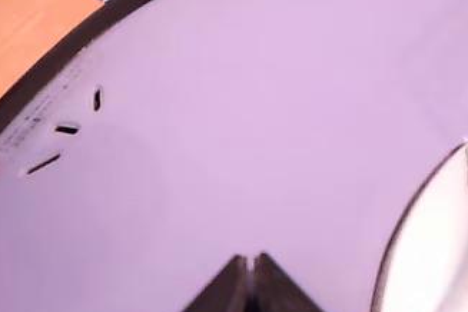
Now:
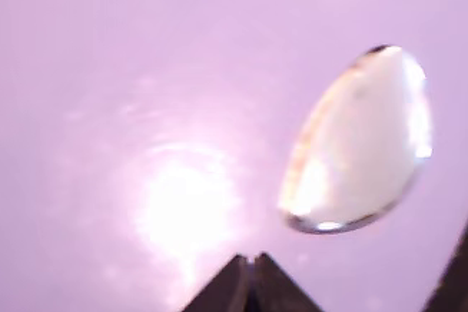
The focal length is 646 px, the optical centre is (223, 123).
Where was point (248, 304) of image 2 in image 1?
on the gripper
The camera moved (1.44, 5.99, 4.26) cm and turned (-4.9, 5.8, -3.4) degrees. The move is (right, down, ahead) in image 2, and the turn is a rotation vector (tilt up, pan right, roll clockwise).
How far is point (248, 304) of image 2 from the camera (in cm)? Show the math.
Same point in image 1: it moves with the camera, so can't triangulate
Estimated depth ~ 11.3 cm
